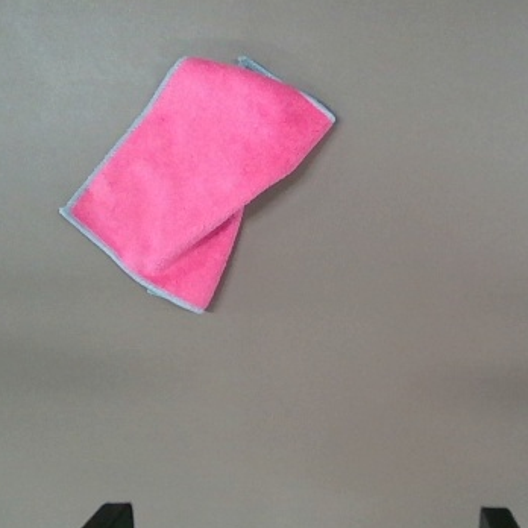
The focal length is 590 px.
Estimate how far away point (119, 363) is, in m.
0.594
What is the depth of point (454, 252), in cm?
55.3
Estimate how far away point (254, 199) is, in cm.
54.6
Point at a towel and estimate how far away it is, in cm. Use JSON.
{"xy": [223, 129], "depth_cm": 52.3}
